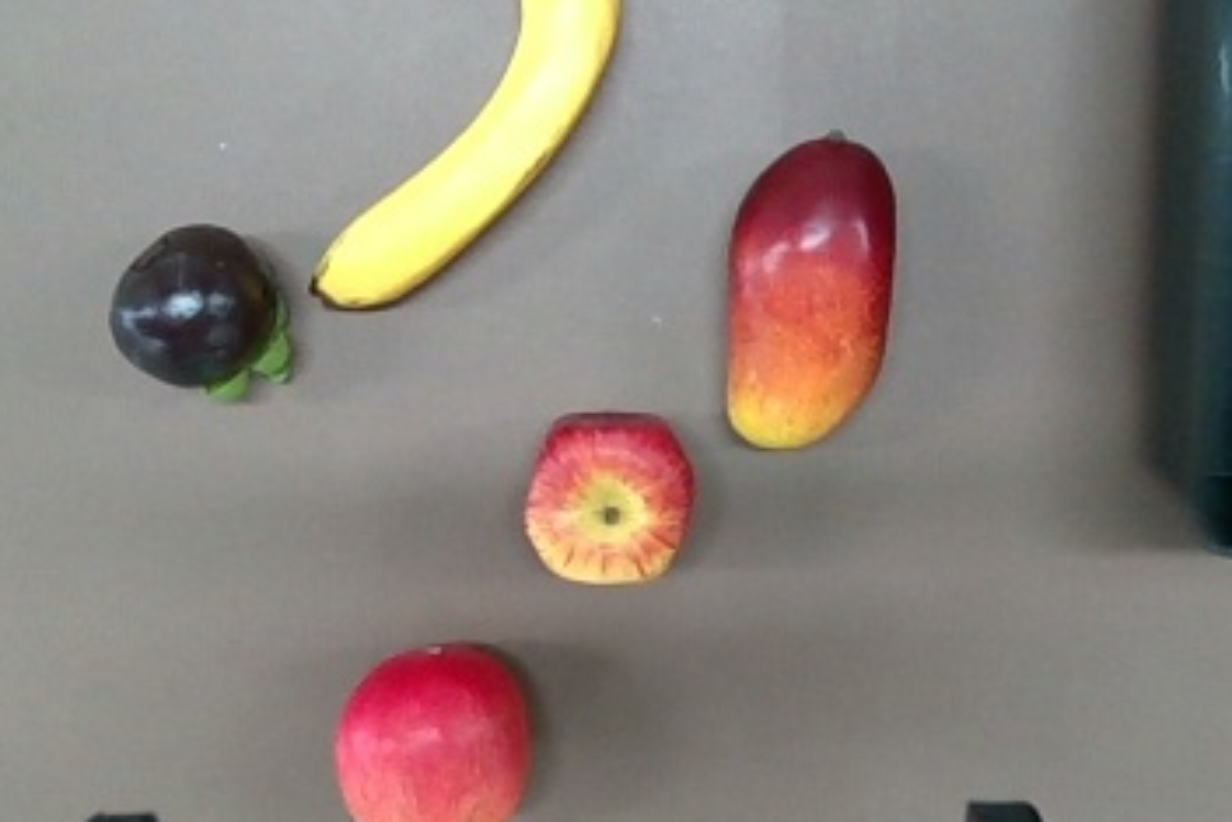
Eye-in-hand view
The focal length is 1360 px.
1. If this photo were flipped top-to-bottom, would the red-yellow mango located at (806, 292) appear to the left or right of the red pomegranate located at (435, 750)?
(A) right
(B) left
(A) right
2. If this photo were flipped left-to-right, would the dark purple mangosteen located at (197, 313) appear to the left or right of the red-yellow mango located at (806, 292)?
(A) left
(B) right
(B) right
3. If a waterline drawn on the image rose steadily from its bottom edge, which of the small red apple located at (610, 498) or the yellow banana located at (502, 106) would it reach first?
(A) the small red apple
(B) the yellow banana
(A) the small red apple
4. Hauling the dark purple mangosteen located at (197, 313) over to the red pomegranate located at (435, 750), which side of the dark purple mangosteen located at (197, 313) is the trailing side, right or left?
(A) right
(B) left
(B) left
